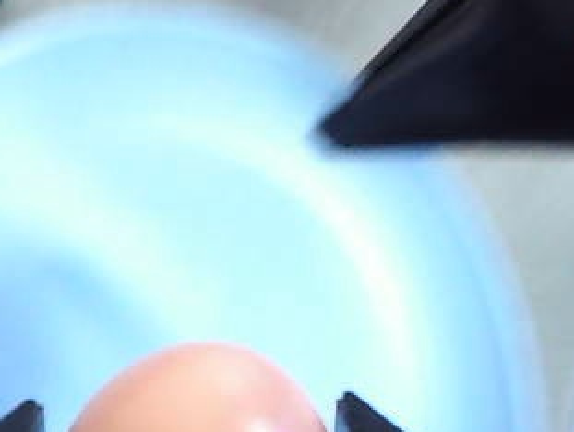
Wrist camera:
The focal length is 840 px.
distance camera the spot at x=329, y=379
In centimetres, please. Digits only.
28.0
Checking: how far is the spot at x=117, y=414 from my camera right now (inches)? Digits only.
4.3
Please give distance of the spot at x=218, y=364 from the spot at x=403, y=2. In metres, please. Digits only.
0.282
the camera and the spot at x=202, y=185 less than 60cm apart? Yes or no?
yes
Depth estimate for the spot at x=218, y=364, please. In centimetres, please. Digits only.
11.3
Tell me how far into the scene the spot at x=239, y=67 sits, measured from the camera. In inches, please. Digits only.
10.9
